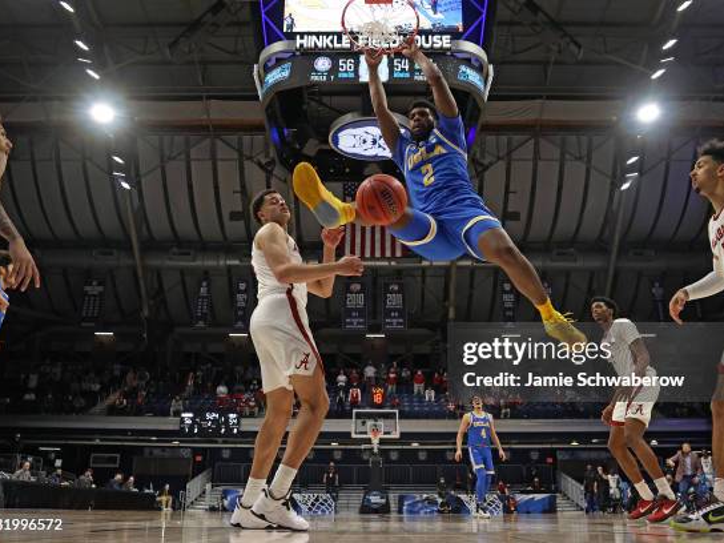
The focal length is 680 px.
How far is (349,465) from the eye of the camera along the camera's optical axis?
26.1 metres

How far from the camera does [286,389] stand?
4729 mm

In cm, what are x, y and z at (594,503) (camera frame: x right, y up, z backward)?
(684, -684, -2002)

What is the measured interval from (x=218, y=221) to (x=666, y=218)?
59.5 feet

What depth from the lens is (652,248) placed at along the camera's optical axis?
28136 millimetres

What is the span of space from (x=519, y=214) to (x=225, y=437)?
550 inches

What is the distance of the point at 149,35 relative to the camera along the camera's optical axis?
69.7 ft

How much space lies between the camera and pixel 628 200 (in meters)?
26.6

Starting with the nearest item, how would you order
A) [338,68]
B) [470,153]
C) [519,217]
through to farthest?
[338,68] → [470,153] → [519,217]

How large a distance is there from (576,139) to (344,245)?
10.9 m

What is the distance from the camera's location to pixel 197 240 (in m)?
28.9

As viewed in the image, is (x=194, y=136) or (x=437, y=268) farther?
(x=437, y=268)

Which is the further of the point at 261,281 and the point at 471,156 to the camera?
the point at 471,156

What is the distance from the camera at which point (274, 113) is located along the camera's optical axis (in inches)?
498

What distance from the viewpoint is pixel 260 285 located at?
4.87 meters

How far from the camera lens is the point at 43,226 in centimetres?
2850

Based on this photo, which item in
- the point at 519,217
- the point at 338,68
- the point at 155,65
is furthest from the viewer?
the point at 519,217

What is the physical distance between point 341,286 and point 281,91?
17.4m

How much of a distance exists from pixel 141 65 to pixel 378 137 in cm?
1317

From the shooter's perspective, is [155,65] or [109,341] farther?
[109,341]

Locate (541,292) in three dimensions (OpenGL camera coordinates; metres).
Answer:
(1.22, -0.14, -4.63)

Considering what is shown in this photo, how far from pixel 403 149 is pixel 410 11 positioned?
510 centimetres

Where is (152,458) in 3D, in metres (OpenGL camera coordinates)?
(-8.57, -7.65, -28.12)
